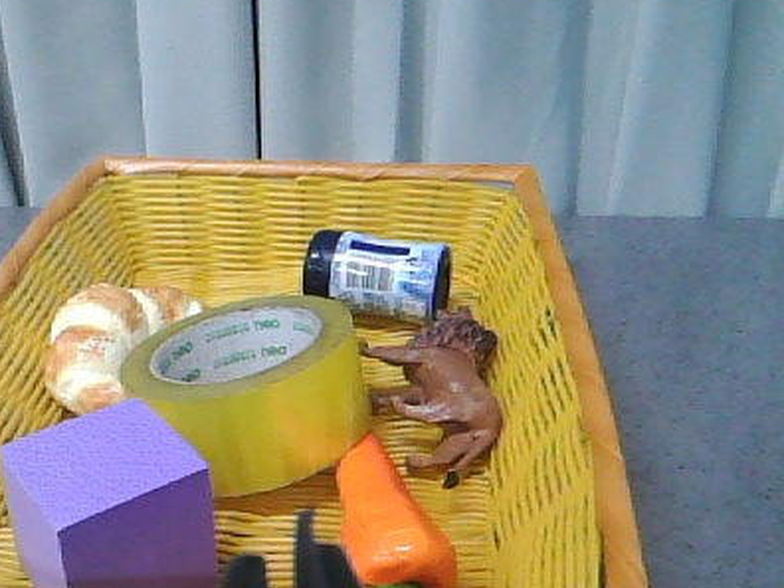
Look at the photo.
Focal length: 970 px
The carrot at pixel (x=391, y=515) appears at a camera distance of 14.1 inches.
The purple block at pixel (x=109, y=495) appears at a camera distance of 13.4 inches.
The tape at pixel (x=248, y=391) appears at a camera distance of 15.7 inches.
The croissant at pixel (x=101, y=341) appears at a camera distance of 18.9 inches.
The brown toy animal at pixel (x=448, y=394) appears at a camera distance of 18.2 inches.
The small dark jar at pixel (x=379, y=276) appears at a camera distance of 21.3 inches.
